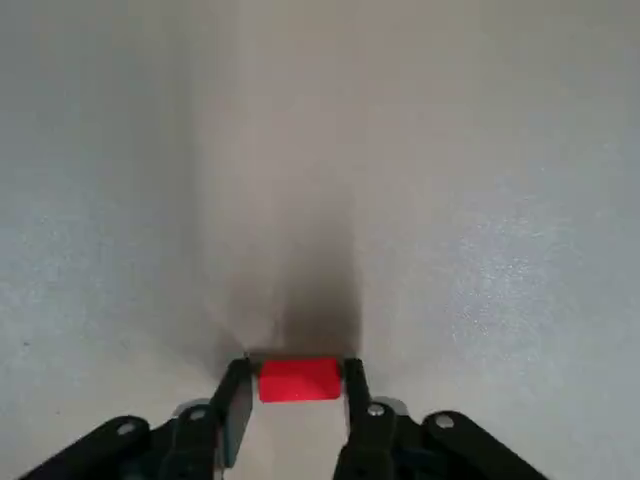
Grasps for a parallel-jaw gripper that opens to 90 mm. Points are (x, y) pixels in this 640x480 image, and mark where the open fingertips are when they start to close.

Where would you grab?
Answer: [[234, 387], [368, 367]]

